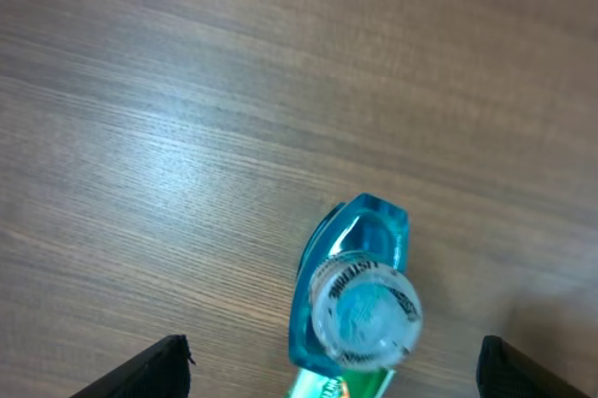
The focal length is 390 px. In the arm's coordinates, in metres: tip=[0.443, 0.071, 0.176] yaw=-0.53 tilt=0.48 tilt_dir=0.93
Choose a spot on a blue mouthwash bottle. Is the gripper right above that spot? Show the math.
Blue mouthwash bottle: at (355, 312)
Where the gripper would land: (328, 330)
Gap right in the image: about 0.008 m
Gap up in the image: about 0.006 m
Image right, in the arm's axes = (cos(yaw), sin(yaw)) = (cos(-0.53), sin(-0.53)) = (0.863, -0.506)
Image up, in the arm's axes = (-sin(yaw), cos(yaw)) = (0.506, 0.863)
Move = gap right * image right + gap up * image up = 0.008 * (0.863, -0.506) + 0.006 * (0.506, 0.863) = (0.010, 0.001) m
Target = tip + move = (0.443, 0.071) + (0.010, 0.001) = (0.453, 0.072) m
Distance to move = sqrt(0.010^2 + 0.001^2) = 0.010 m
Lined up (within 0.02 m)? 0.010 < 0.02, so yes
